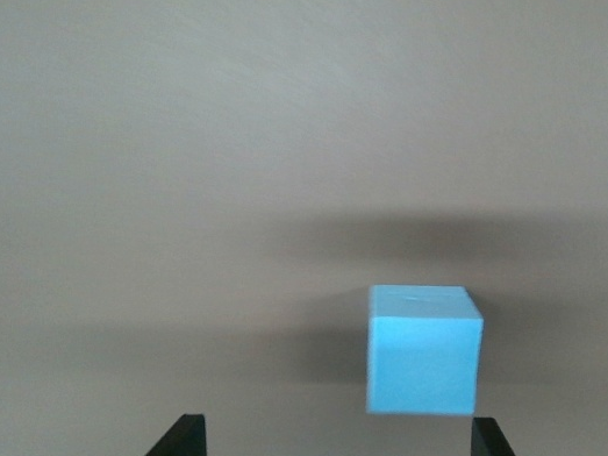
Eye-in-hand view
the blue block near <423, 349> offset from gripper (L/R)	right: 40mm
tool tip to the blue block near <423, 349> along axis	78mm
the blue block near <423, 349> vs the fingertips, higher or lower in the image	higher
